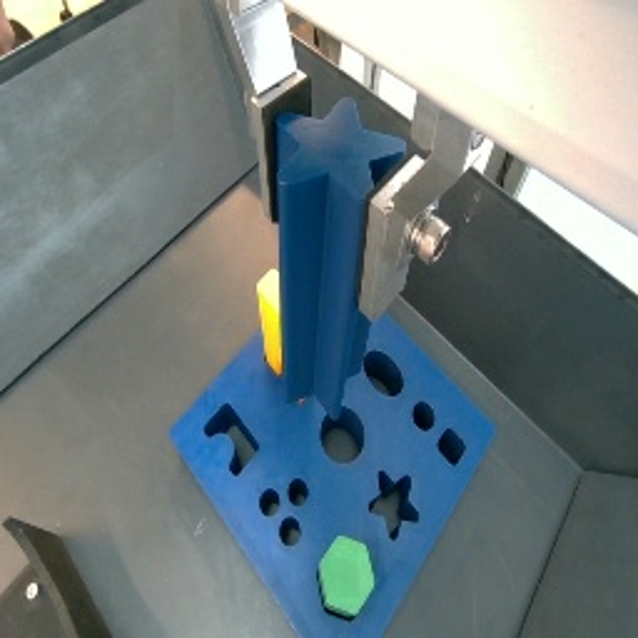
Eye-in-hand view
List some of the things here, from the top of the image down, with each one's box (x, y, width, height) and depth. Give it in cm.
black plastic part: [404, 172, 234, 304], 39.1 cm
yellow block: [257, 269, 25, 105], 32.2 cm
blue shape sorter board: [169, 317, 324, 321], 36.0 cm
black plastic part: [0, 518, 110, 120], 33.6 cm
green hexagonal block: [319, 536, 55, 82], 28.6 cm

